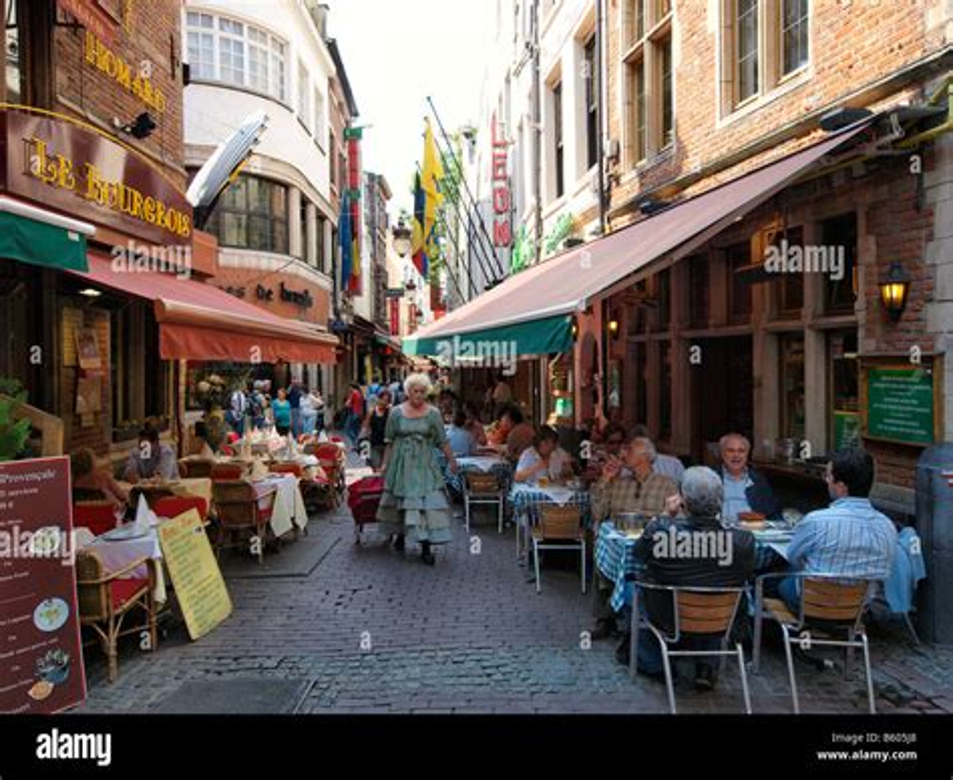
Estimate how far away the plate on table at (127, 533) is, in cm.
545.7
